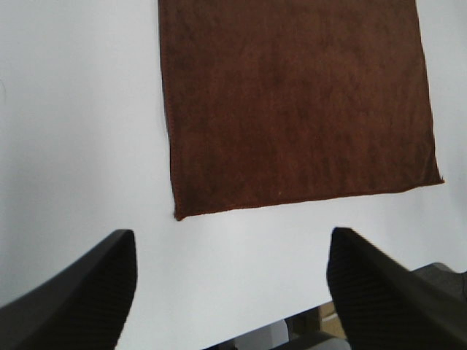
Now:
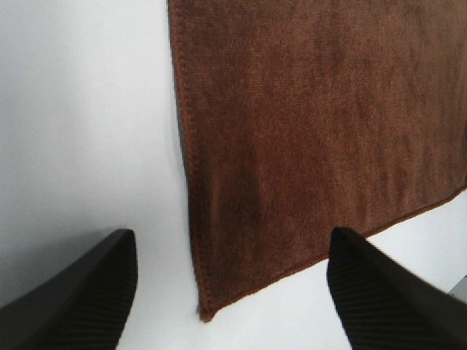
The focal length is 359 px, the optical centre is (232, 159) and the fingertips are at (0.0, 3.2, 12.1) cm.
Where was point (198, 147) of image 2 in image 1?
[175, 121]
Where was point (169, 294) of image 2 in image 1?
[156, 199]
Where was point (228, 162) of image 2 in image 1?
[195, 132]
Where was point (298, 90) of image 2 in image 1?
[246, 97]
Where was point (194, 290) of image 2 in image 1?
[172, 201]
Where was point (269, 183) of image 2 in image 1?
[224, 149]
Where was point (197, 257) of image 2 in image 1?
[173, 182]
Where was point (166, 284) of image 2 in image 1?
[154, 193]
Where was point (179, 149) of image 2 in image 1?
[164, 121]
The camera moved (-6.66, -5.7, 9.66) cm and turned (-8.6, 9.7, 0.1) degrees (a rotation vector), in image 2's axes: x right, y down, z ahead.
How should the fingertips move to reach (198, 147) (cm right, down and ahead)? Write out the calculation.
Match in image 1: (175, 121)
Lens distortion: small
Without the rotation = (175, 121) rotated by (8.6, -9.7, -0.1) degrees = (107, 62)
Shift in x = 107 - 198 = -91 px
Pixels from centre = 107 - 232 = -125 px
Depth = (focal length * move right - pixels from centre * move ahead) / shift = (359 * (-6.66) - (-125) * 9.66) / (-91) = (-2390.94 - (-1207.5)) / (-91) = -1183.44 / (-91) = 13.0 cm
Right of the camera = (x - centre x) * depth / focal length = (198 - 232) * 13.0 / 359 = -1.2 cm
Down from the camera = (y - centre y) * depth / focal length = (147 - 159) * 13.0 / 359 = -0.4 cm
From the fingertips = (right, down, depth) - fingertips = (-1.2, -0.4, 13.0) - (0.0, 3.2, 12.1) = (-1.2, -3.6, 0.9) cm
Between the fingers? no
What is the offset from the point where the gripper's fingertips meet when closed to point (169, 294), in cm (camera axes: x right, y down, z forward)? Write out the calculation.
Match in image 1: (156, 199)
Lens distortion: small
Without the rotation = (156, 199) rotated by (8.6, -9.7, -0.1) degrees = (90, 146)
Shift in y = 146 - 294 = -148 px
Pixels from centre = 146 - 159 = -13 px
Depth = (focal length * move down - pixels from centre * move ahead) / shift = (359 * (-5.7) - (-13) * 9.66) / (-148) = (-2046.3 - (-125.58)) / (-148) = -1920.72 / (-148) = 13.0 cm
Right of the camera = (x - centre x) * depth / focal length = (169 - 232) * 13.0 / 359 = -2.3 cm
Down from the camera = (y - centre y) * depth / focal length = (294 - 159) * 13.0 / 359 = 4.9 cm
From the fingertips = (right, down, depth) - fingertips = (-2.3, 4.9, 13.0) - (0.0, 3.2, 12.1) = (-2.3, 1.7, 0.9) cm
Between the fingers? no
